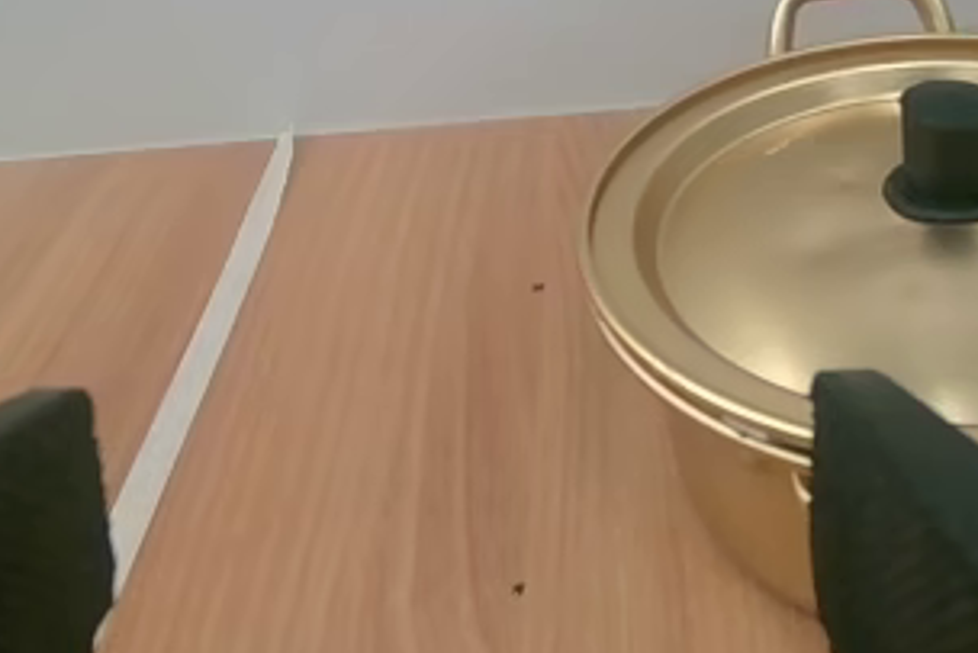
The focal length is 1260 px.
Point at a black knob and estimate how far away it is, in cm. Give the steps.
Position in the image: (944, 181)
Opposite edges: (947, 82), (947, 220)
Size in the image = 220 - 82 = 138 px
Real size ≈ 3.1 cm
Distance from the camera = focal length · real size / size in the image = 1260 · 3.1 / 138 = 28.3 cm
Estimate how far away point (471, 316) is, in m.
0.398
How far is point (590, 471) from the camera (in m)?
0.332
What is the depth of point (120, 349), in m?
0.402
